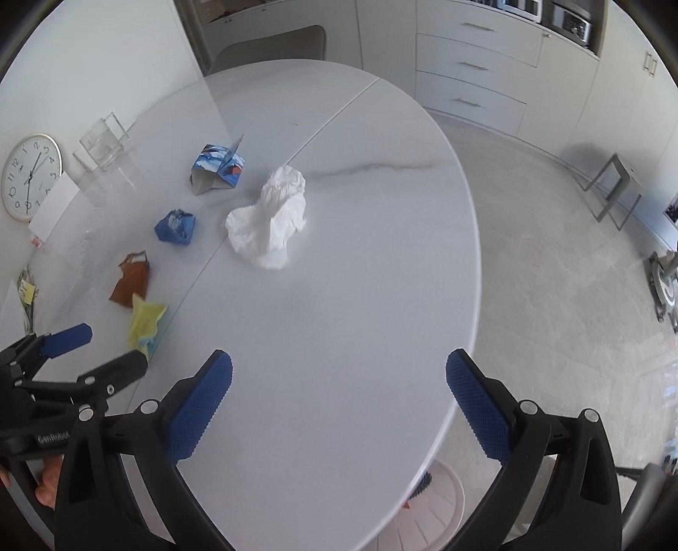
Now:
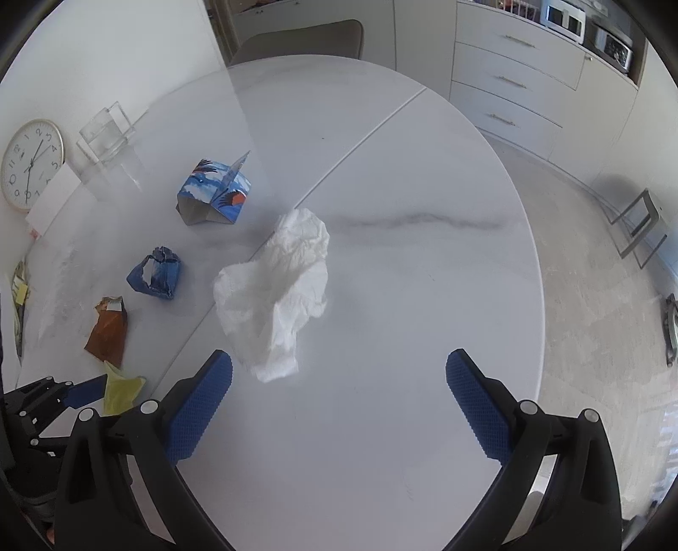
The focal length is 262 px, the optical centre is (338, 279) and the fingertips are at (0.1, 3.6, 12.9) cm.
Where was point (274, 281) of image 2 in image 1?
[269, 210]
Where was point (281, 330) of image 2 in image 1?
[275, 237]
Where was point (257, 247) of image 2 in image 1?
[254, 199]
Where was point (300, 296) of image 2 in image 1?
[287, 213]
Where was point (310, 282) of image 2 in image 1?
[294, 204]
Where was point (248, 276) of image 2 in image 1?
[250, 215]
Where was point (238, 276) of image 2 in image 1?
[242, 216]
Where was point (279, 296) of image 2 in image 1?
[274, 214]
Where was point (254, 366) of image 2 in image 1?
[258, 257]
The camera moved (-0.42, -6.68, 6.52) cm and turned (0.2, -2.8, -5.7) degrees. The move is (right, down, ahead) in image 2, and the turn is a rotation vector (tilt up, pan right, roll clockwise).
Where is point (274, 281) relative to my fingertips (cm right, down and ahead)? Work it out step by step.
Match in image 1: (269, 210)
Lens distortion: too large to triangulate
Depth by eye ≈ 15.4 cm
Right of the camera = (x − centre x) × depth ÷ focal length = (274 − 338) × 15.4 ÷ 262 = -3.8 cm
Down from the camera = (y − centre y) × depth ÷ focal length = (281 − 279) × 15.4 ÷ 262 = 0.1 cm
From the fingertips = (right, down, depth) − fingertips = (-3.8, 0.1, 15.4) − (0.1, 3.6, 12.9) = (-3.9, -3.5, 2.5) cm
Would closing now pinch that exact spot? no
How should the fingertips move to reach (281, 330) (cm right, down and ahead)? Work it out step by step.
Match in image 1: (275, 237)
Lens distortion: small
With the camera's turn undone = (275, 237) rotated by (-0.2, 2.8, 5.7) degrees = (293, 233)
Shift in y = 233 − 330 = -97 px
Pixels from centre = 233 − 279 = -46 px
Depth = (focal length × move down − pixels from centre × move ahead) ÷ shift = (262 × (-6.68) − (-46) × 6.52) ÷ (-97) = (-1750.16 − (-299.92)) ÷ (-97) = -1450.24 ÷ (-97) = 15.0 cm
Right of the camera ≈ -3.4 cm
Down from the camera ≈ 3.0 cm
From the fingertips = (right, down, depth) − fingertips = (-3.4, 3.0, 15.0) − (0.1, 3.6, 12.9) = (-3.5, -0.6, 2.1) cm
Would closing now pinch that exact spot? no
